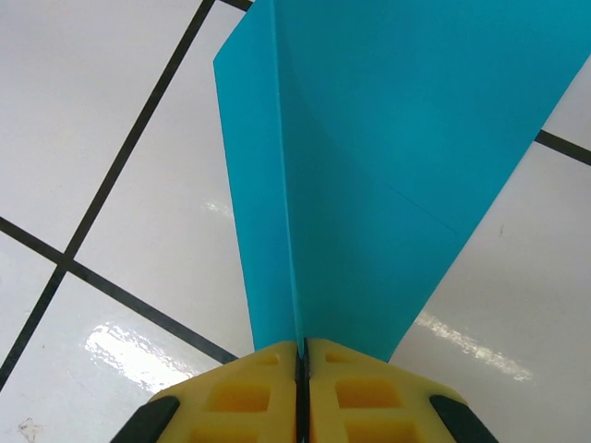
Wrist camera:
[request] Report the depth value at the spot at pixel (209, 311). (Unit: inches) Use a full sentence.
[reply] In this image, the depth of the spot at pixel (209, 311) is roughly 4.3 inches.
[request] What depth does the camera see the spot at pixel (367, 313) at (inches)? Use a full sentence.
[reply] The spot at pixel (367, 313) appears at a camera distance of 4.1 inches.
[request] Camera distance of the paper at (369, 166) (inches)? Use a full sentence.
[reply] Seen from the camera, the paper at (369, 166) lies at a depth of 4.2 inches.
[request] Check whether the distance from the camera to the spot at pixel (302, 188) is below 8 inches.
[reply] Yes.
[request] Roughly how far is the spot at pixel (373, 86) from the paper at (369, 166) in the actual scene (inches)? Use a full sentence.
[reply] In the real scene, the spot at pixel (373, 86) and the paper at (369, 166) are separated by 1.0 inches, point to point.
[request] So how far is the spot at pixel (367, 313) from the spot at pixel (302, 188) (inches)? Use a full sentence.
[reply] The vector from the spot at pixel (367, 313) to the spot at pixel (302, 188) has a length of 1.6 inches.
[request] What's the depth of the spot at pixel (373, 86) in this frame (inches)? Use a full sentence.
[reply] In camera coordinates, the spot at pixel (373, 86) has a depth of 4.3 inches.
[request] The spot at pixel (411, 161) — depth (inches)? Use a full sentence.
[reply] The z-distance from the camera to the spot at pixel (411, 161) is 4.2 inches.
